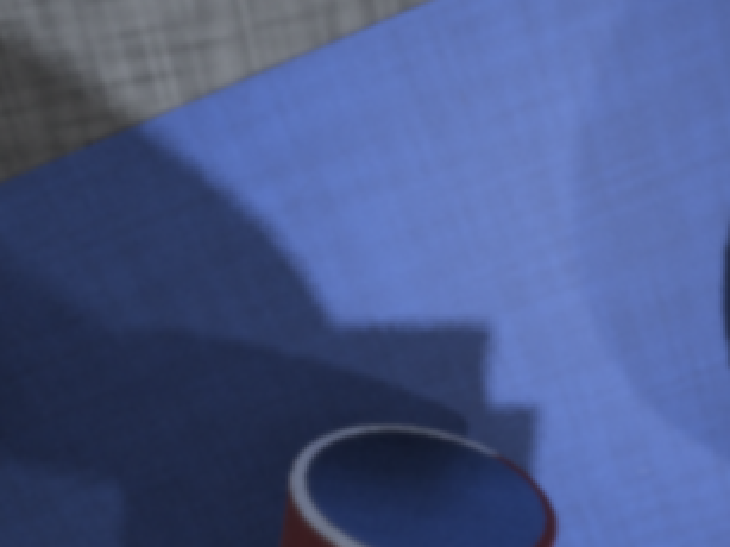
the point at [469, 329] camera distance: 12cm
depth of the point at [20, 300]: 11cm
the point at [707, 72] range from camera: 11cm
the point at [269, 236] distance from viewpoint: 11cm
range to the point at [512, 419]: 12cm
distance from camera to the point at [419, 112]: 11cm
